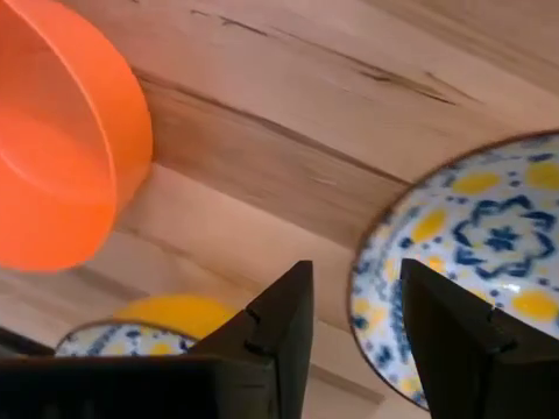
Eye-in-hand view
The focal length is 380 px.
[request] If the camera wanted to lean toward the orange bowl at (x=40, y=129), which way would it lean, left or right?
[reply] left
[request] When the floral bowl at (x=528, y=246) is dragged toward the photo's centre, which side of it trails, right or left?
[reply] right
